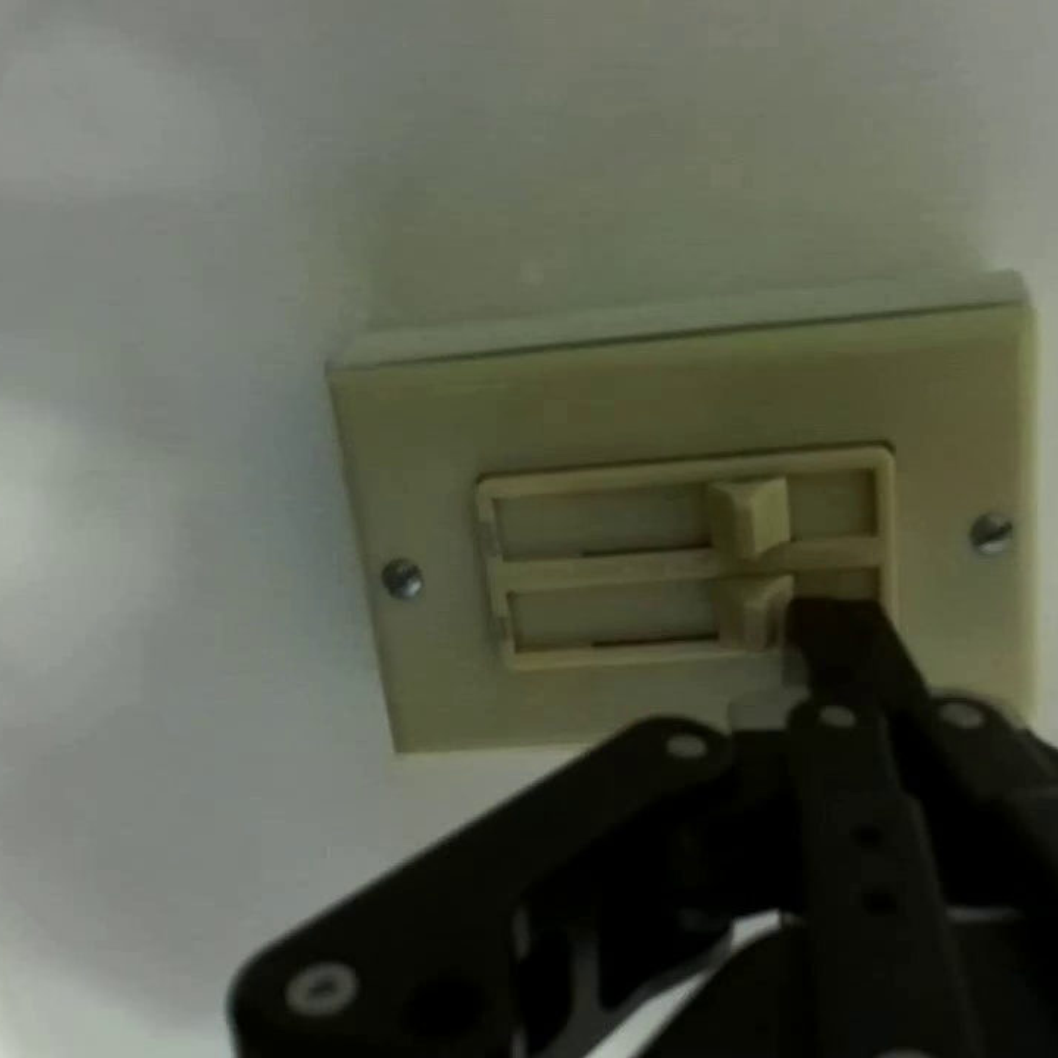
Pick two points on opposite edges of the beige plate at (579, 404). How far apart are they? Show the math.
Actual span ≈ 11.0 cm
Edge pixels: (358, 536), (1036, 493)
Apparent span = √((1036 - 358)² + (536 - 493)²) = 679 px
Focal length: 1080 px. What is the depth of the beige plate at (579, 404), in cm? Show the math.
Depth = focal length · actual span / apparent span = 1080 · 11.0 / 679 = 17.5 cm
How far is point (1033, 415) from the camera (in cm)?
16.8
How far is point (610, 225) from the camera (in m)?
0.202
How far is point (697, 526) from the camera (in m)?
0.173
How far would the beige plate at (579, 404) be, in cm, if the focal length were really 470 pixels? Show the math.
Depth = focal length · actual span / apparent span = 470 · 11.0 / 679 = 7.6 cm
